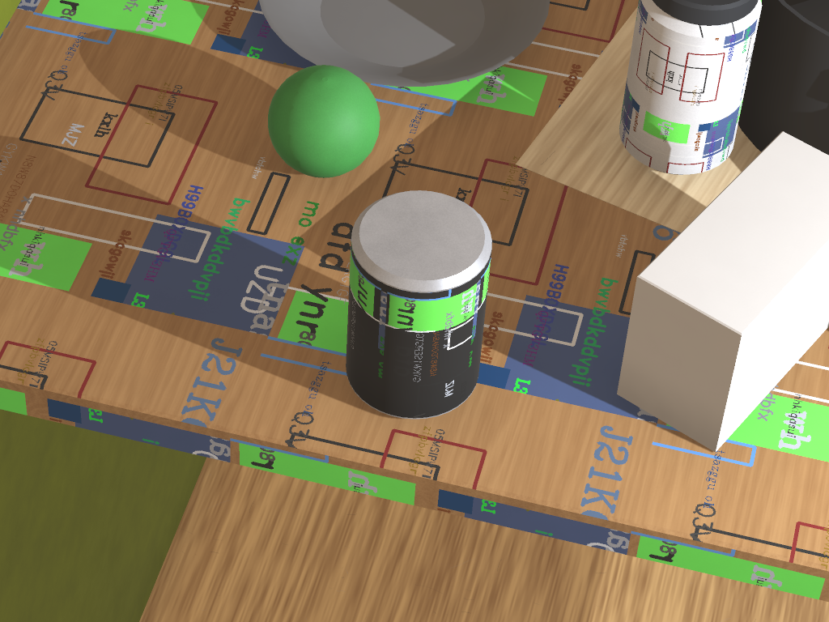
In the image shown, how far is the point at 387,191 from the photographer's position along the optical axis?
4.639 feet

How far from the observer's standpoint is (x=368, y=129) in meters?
1.385

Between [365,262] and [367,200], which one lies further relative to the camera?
[367,200]

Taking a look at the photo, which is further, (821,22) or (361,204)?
(821,22)

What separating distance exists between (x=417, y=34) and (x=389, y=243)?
0.310m

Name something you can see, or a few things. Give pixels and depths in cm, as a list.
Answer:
- box (733,297): 123.4 cm
- can (417,303): 122.1 cm

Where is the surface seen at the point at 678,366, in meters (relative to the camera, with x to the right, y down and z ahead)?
(0.141, 0.030, 1.265)

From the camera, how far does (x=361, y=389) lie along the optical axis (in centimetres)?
129.1

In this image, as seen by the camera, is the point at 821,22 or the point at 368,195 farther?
the point at 821,22

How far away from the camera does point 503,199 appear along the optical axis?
141.4 cm

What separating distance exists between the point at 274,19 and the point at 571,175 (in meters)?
0.215

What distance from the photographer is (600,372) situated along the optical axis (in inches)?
52.13

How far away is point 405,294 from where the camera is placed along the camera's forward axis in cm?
121.7

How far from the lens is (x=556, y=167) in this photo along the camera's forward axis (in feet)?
4.707

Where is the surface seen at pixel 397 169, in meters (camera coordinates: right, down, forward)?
(-0.010, -0.085, 1.427)

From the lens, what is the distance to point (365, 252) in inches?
48.25

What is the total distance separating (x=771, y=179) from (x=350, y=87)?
25.5cm

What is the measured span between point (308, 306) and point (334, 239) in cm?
5.6
